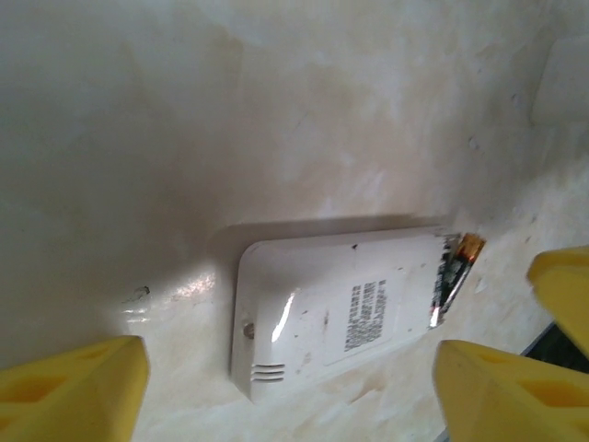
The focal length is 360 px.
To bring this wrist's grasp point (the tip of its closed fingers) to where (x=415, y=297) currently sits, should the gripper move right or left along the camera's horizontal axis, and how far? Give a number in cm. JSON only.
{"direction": "right", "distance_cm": 5.4}

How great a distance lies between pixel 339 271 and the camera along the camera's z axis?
123 millimetres

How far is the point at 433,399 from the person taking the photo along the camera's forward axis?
0.748 ft

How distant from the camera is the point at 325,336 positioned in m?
0.124

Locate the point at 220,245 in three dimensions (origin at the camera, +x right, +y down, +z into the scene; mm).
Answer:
(-21, 7, 113)

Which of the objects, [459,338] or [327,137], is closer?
[327,137]

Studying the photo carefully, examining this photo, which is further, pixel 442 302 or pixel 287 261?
pixel 442 302

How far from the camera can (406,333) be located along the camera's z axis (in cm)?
15.7

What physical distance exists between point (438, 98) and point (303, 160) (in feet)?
0.276

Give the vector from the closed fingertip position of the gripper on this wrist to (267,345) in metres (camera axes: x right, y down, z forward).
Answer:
(-0.007, 0.004, 0.019)

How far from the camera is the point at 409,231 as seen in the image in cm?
16.0

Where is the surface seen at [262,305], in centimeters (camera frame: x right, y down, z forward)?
(-0.8, 2.5, 11.0)

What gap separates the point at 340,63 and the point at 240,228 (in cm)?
6.8

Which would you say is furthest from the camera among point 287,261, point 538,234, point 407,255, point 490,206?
point 538,234

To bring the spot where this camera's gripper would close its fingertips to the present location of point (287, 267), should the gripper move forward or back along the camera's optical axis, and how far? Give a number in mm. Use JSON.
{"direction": "forward", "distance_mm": 20}

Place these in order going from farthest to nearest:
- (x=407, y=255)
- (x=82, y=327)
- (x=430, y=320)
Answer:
1. (x=430, y=320)
2. (x=407, y=255)
3. (x=82, y=327)

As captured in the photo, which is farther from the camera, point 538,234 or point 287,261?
point 538,234

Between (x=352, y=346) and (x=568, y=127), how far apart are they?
266 millimetres

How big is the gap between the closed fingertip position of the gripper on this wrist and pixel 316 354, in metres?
0.032

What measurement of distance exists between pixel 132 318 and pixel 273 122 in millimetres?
72

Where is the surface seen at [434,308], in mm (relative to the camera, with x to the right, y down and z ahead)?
(69, 40, 169)

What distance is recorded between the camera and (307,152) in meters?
0.126

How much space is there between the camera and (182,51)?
0.308ft

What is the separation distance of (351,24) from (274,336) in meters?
0.109

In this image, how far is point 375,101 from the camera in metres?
0.141

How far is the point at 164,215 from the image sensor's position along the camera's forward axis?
0.100 meters

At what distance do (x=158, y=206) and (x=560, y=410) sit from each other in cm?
9.7
